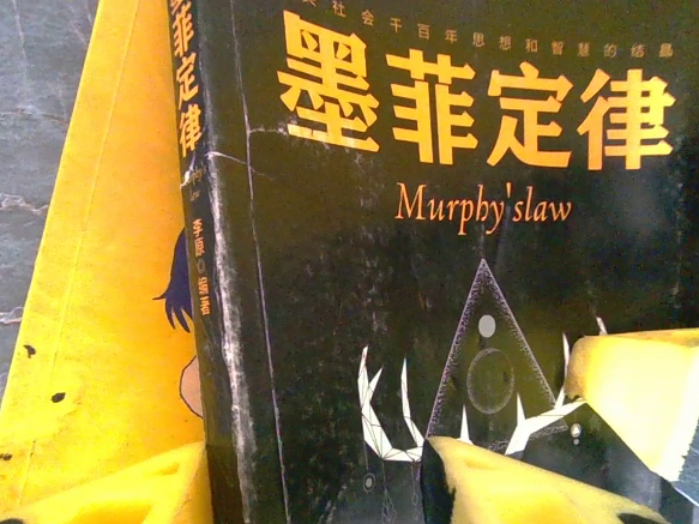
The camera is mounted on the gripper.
How should the gripper move sideways to line up with the yellow book at pixel (107, 301): to the left or to the right? -> Left
Looking at this image, would you say the cover at pixel (453, 240) sits more than 1 inch from the gripper's fingertips in a direct line? -> Yes
